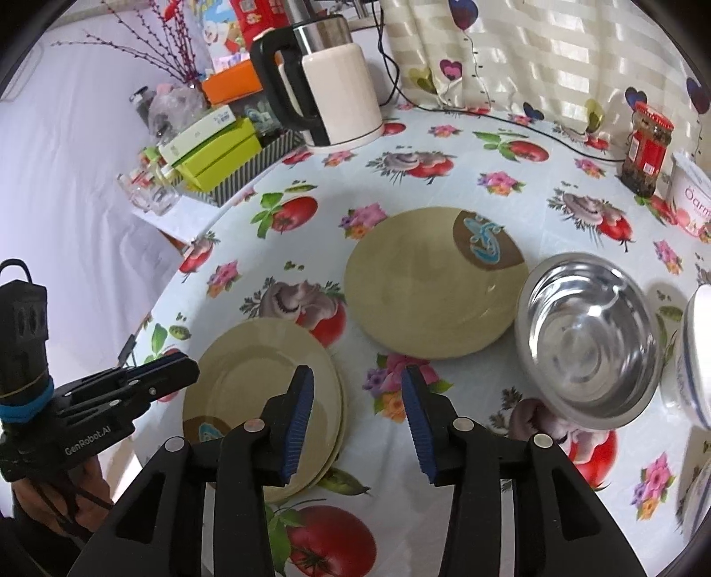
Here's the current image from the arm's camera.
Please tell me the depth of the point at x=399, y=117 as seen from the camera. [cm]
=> Somewhere near 44.0 centimeters.
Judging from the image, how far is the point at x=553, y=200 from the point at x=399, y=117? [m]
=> approx 0.347 meters
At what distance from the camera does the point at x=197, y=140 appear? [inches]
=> 14.2 inches from the camera.
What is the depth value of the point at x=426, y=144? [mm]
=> 356 millimeters from the camera.
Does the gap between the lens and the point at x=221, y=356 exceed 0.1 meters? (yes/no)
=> Yes
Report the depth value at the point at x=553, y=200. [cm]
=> The camera is 23.6 centimeters from the point at x=553, y=200.
